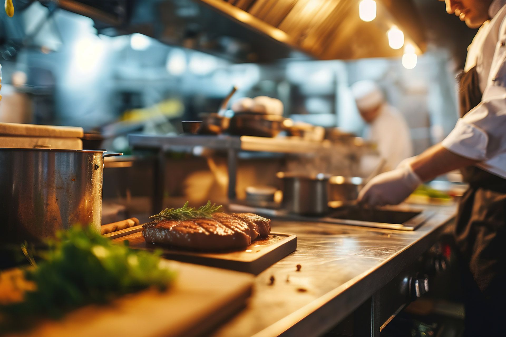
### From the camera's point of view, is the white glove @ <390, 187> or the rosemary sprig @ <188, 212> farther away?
The white glove

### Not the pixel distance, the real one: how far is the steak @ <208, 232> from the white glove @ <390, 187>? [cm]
63.3 centimeters

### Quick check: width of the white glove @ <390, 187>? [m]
0.082 meters

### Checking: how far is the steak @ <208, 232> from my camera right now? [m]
0.887 meters

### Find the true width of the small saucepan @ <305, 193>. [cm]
14.7 centimeters

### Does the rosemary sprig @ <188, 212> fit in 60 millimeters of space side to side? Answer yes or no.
Yes

